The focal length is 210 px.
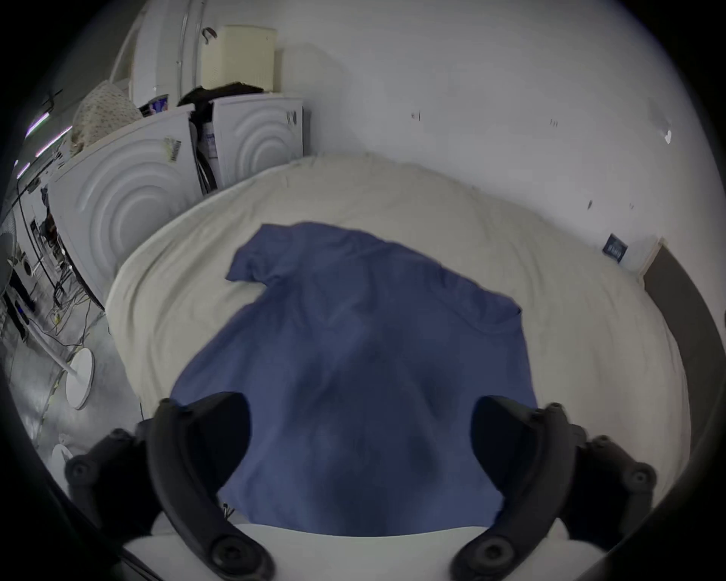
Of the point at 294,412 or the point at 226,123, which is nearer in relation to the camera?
the point at 294,412

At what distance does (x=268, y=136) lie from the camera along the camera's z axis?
78.4 centimetres

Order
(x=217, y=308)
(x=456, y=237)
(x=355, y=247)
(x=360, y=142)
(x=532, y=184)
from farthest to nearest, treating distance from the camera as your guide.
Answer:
(x=360, y=142), (x=532, y=184), (x=456, y=237), (x=355, y=247), (x=217, y=308)

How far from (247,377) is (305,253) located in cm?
21.1

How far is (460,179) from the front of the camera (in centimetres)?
92.1

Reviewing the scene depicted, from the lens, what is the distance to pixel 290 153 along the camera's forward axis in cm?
97.3

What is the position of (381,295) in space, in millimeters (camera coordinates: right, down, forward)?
(25, 5, 294)

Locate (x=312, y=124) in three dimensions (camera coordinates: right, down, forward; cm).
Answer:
(-30.7, -101.6, 103.3)

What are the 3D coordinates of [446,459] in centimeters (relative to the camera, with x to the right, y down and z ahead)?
(8.1, 16.2, 15.7)

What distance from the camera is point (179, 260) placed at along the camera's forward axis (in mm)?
309

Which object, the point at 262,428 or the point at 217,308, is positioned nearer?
the point at 262,428

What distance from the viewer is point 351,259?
0.335 m

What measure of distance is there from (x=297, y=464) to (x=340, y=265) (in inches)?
10.37

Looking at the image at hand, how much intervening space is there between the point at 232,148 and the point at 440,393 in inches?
40.80

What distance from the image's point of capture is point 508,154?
721mm

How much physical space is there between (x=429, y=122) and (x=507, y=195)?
1.715ft

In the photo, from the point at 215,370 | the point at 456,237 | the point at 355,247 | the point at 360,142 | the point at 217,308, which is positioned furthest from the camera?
the point at 360,142

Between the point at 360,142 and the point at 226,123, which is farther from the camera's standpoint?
the point at 360,142

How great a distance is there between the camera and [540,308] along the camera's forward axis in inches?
11.74

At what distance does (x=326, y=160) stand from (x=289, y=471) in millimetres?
979

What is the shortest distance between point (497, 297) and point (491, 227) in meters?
0.288

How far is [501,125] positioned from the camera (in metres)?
0.649

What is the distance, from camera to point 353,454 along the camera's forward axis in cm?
15.9
